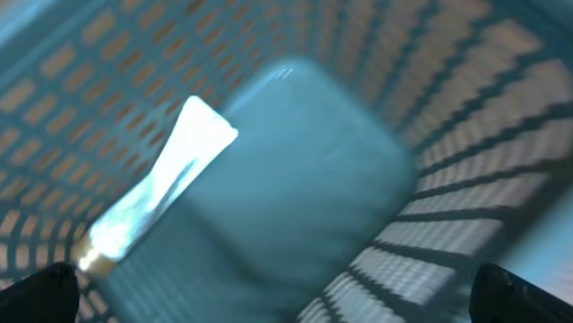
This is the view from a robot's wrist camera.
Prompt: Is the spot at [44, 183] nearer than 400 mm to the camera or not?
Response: yes

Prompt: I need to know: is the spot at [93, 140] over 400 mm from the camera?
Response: no

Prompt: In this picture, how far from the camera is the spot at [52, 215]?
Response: 358 mm or so.

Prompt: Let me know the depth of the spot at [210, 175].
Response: The camera is 433 mm from the spot at [210, 175].

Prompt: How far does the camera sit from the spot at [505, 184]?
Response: The camera is 229 mm from the spot at [505, 184].

